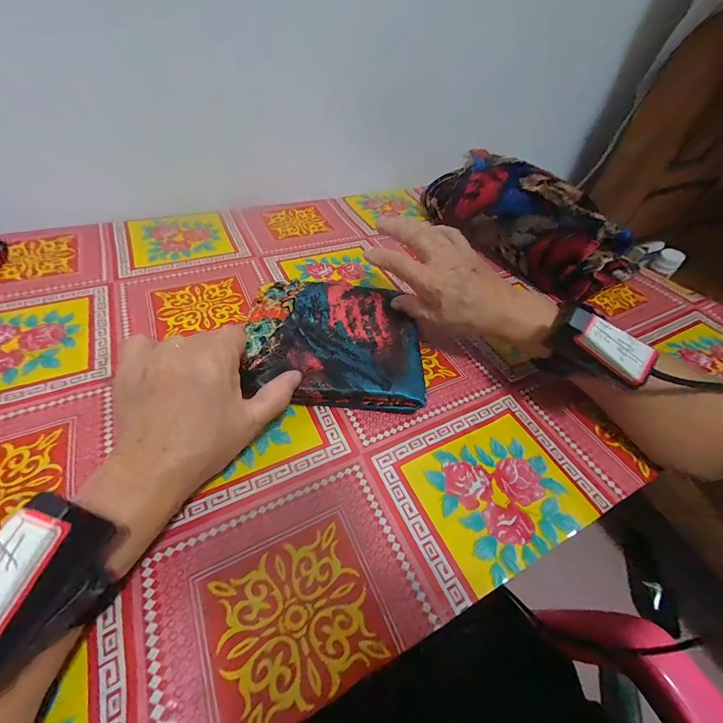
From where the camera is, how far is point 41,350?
0.304 m

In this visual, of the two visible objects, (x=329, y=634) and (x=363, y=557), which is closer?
(x=329, y=634)

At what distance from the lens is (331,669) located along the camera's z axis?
0.607 ft

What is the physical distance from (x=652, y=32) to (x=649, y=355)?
69.2 centimetres

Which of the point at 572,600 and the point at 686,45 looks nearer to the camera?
the point at 686,45

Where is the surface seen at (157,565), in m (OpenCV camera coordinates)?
(-0.128, 0.128, 0.211)

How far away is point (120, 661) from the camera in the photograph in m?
0.180

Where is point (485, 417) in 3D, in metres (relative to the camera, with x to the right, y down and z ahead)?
(0.111, 0.050, 0.299)

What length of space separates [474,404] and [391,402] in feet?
0.266

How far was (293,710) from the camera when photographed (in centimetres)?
17.4

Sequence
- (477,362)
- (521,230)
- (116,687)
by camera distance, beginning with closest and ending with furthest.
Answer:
(116,687)
(477,362)
(521,230)

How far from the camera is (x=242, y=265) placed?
1.366ft

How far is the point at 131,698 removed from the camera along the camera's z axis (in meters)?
0.171

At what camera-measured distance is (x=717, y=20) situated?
48.7 centimetres

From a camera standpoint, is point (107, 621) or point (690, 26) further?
point (690, 26)

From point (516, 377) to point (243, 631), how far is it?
0.963 feet

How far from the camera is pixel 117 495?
190 mm

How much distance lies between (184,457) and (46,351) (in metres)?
0.210

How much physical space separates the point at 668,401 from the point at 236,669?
13.19 inches

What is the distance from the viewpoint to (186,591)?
20.3cm

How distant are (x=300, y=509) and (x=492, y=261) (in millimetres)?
398

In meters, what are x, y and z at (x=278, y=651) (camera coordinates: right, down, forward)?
(-0.046, 0.163, 0.189)

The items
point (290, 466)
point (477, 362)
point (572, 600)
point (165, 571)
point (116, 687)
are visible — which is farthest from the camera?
point (572, 600)
